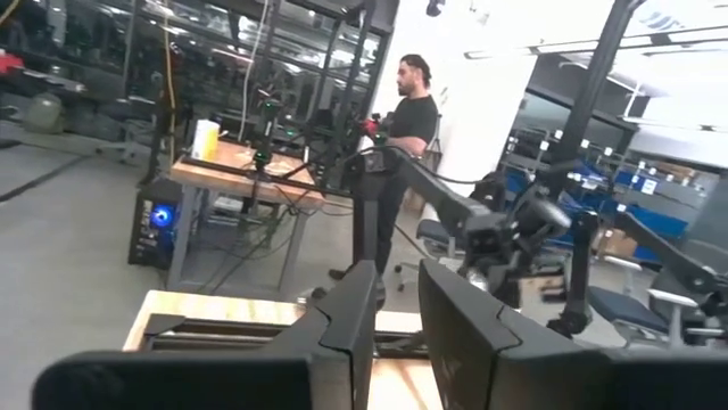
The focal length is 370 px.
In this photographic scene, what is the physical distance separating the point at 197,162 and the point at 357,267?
6.601ft

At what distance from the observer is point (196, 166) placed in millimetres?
1815

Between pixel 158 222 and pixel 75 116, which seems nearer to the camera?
pixel 158 222

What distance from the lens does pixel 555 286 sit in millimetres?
472

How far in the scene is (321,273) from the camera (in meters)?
2.915

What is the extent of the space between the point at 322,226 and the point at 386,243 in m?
1.592

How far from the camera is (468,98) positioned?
476.5 centimetres

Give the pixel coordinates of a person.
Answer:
[406, 125]

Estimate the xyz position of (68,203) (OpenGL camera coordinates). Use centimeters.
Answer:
(-238.2, 4.2, -291.7)

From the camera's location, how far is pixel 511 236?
0.514 meters

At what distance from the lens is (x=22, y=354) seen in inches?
60.72

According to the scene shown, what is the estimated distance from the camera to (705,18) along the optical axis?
2.525 metres

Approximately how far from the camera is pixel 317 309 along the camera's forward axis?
0.239 feet

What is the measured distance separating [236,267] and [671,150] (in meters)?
5.530

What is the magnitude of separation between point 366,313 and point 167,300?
2.737 feet

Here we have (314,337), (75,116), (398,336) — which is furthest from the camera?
(75,116)

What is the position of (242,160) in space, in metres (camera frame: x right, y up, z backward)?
(-0.710, 0.279, -2.117)

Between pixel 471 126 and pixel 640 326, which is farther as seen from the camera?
pixel 471 126
